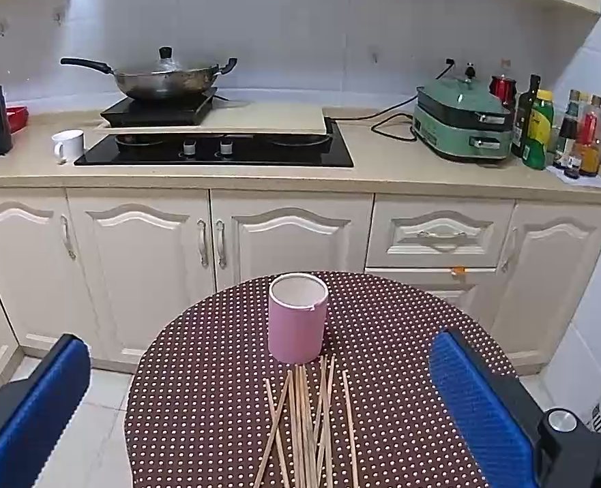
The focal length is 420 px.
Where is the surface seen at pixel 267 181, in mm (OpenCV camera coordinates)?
(-75, -145, 968)

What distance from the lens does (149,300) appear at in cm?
116.4

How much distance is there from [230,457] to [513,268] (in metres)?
0.993

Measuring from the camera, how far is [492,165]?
111.1cm

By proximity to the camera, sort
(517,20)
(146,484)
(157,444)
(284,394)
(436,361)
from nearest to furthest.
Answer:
(436,361) → (146,484) → (157,444) → (284,394) → (517,20)

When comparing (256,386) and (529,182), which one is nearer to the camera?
(256,386)

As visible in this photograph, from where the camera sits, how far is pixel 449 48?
131.9 cm

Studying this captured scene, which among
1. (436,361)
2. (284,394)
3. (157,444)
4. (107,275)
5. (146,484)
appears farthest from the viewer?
(107,275)

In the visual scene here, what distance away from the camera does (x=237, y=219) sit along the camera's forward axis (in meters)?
1.028

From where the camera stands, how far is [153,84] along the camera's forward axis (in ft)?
3.385

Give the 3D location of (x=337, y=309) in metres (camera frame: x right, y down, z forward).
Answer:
(0.062, 0.109, 0.699)

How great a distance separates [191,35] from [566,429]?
1.496m

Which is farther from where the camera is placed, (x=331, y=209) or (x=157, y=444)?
(x=331, y=209)

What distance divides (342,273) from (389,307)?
4.84 inches

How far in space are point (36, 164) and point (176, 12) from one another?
27.69 inches

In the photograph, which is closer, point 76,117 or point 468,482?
point 468,482

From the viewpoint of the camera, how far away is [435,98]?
1117 mm

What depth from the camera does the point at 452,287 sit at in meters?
1.153

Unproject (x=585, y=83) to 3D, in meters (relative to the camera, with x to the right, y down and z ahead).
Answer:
(0.993, -0.520, 1.119)

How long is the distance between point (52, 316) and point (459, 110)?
4.577 ft

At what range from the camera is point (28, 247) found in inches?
41.92

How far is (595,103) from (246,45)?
1175 mm

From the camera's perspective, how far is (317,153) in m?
1.105
